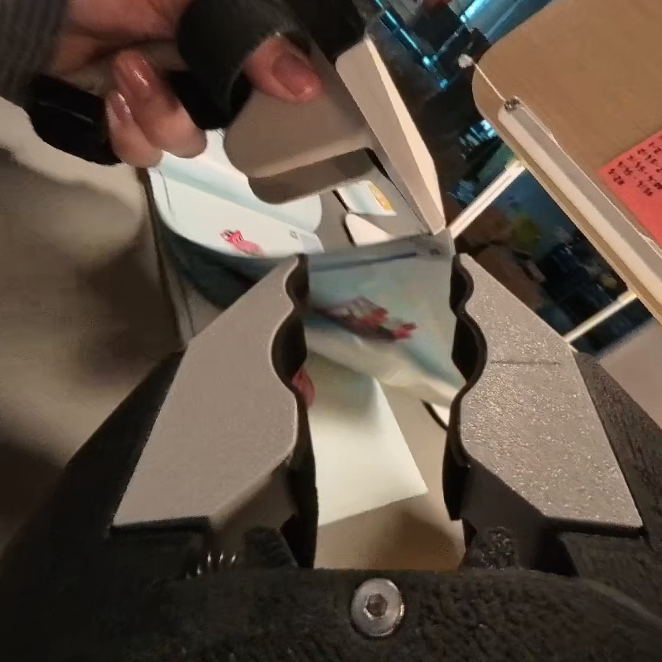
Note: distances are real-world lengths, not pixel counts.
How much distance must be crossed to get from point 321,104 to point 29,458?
0.136 m

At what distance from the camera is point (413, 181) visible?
14.3 cm

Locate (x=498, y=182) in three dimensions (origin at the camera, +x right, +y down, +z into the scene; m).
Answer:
(0.152, -0.134, 0.371)

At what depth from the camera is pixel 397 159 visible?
141 mm

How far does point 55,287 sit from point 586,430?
0.175 m

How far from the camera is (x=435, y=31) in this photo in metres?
3.780

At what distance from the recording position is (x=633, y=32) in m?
0.311

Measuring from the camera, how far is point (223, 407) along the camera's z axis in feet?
0.279

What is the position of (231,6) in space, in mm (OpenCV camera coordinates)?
(-28, -98, 131)

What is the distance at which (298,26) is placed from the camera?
137mm

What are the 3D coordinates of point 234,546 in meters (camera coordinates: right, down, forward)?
(-0.013, 0.031, 0.070)

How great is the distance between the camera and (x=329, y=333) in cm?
20.8

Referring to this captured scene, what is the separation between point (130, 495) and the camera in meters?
0.072

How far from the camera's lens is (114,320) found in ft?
0.587
